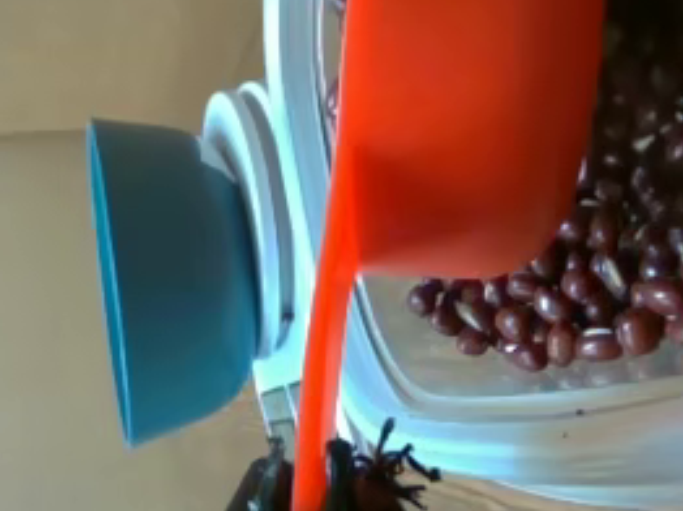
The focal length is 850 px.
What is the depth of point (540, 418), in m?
0.11
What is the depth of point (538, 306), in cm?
14.2
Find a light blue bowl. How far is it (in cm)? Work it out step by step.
Pixel: (175, 248)
Opposite edges: (161, 129), (195, 419)
Size in the image = sqrt((195 - 161)^2 + (419 - 129)^2) = 292 px
Physical size ≈ 13.8 cm
Depth = focal length * physical size / size in the image = 850 * 13.8 / 292 = 40.2 cm
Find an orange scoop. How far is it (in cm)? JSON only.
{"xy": [441, 105], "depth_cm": 9.8}
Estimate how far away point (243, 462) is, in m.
0.68
